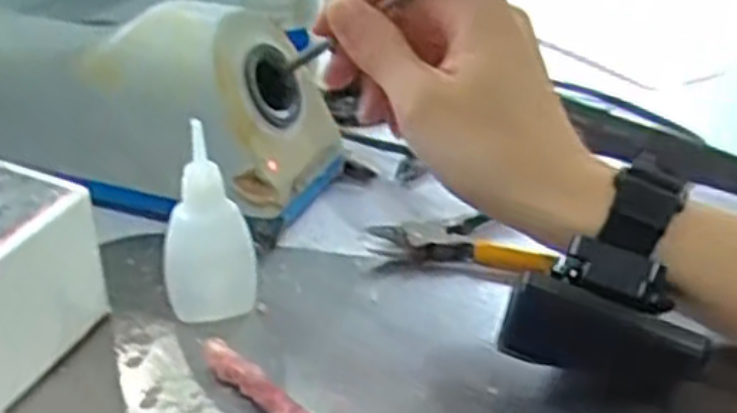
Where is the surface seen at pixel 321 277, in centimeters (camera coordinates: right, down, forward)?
(-2.1, 3.1, 41.6)

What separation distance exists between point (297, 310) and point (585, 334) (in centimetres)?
12.1

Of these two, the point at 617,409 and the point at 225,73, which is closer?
the point at 617,409

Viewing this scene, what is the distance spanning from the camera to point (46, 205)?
0.347 m

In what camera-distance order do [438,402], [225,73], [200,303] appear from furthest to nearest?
[225,73], [200,303], [438,402]

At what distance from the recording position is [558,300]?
0.341 meters

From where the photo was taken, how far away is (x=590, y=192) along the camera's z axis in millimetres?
355

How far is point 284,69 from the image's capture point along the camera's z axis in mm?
455

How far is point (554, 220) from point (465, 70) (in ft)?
0.220

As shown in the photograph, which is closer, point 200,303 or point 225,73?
point 200,303

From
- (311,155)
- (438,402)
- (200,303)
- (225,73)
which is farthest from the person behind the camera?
(311,155)

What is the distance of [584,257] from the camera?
34.4 cm

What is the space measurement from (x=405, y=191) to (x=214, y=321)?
14.7 centimetres

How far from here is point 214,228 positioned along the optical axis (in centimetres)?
37.2

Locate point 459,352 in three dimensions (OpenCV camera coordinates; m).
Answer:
(0.036, 0.058, 0.374)

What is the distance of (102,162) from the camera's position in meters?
0.465

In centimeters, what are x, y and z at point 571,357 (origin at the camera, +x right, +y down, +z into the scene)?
(7.5, 5.6, 35.0)

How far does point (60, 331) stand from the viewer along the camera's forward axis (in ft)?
1.169

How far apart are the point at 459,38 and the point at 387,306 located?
11.6cm

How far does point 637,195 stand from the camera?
1.162ft

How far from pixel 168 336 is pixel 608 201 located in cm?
18.2

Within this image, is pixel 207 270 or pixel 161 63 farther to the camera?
pixel 161 63

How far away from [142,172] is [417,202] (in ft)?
0.456
